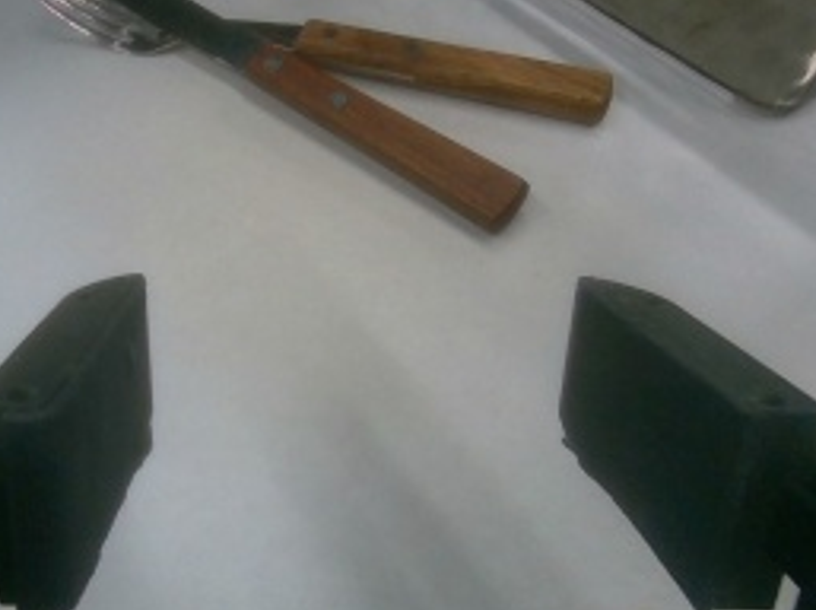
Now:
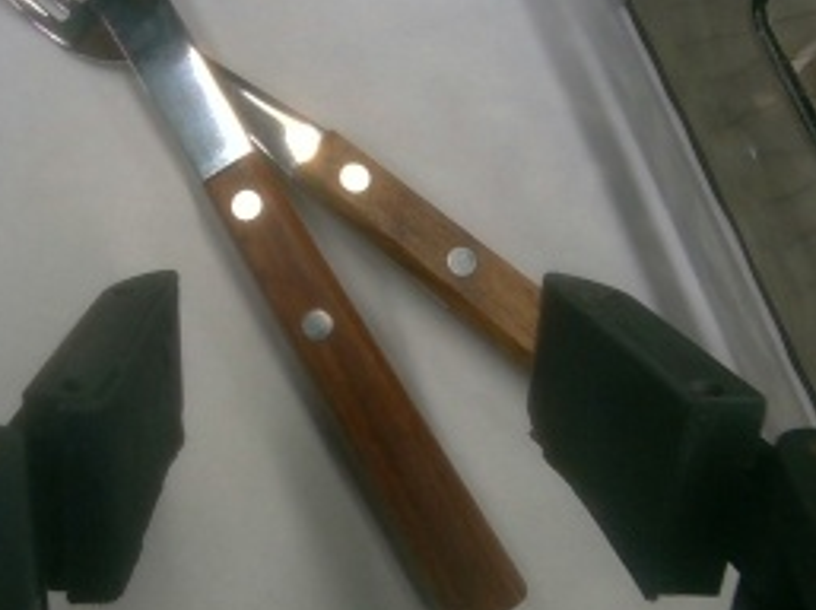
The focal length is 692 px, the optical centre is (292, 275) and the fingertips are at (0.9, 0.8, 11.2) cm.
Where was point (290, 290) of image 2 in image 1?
[314, 90]
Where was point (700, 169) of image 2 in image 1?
out of view
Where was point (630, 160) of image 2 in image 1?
out of view
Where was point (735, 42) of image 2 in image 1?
out of view
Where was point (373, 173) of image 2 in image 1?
[341, 28]
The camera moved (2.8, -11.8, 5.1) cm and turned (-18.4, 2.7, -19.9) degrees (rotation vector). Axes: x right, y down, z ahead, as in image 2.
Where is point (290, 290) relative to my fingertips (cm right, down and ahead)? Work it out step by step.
Same point in image 1: (314, 90)
Lens distortion: small
Corrected for the turn = (314, 90) rotated by (18.4, -2.7, 19.9) degrees = (396, -158)
Disparity in y = -158 - 290 = -448 px
Pixels from centre = -158 - 275 = -433 px
Depth = (focal length × move down - pixels from centre × move ahead) / disparity = (692 × (-11.8) - (-433) × 5.1) / (-448) = (-8165.6 - (-2208.3)) / (-448) = -5957.3 / (-448) = 13.3 cm
Right of the camera = (x - centre x) × depth / focal length = (290 - 292) × 13.3 / 692 = 0.0 cm
Down from the camera = (y - centre y) × depth / focal length = (290 - 275) × 13.3 / 692 = 0.3 cm
From the fingertips = (right, down, depth) - fingertips = (0.0, 0.3, 13.3) - (0.9, 0.8, 11.2) = (-0.9, -0.5, 2.1) cm
Between the fingers? no
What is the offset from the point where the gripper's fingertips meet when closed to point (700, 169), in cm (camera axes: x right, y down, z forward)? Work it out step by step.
Same point in image 1: out of view, so can't triangulate
Depth by eye ≈ 15.6 cm
Right of the camera = (x - centre x) × depth / focal length = (700 - 292) × 15.6 / 692 = 9.2 cm
Down from the camera = (y - centre y) × depth / focal length = (169 - 275) × 15.6 / 692 = -2.4 cm
From the fingertips = (right, down, depth) - fingertips = (9.2, -2.4, 15.6) - (0.9, 0.8, 11.2) = (8.3, -3.2, 4.4) cm
Between the fingers? no
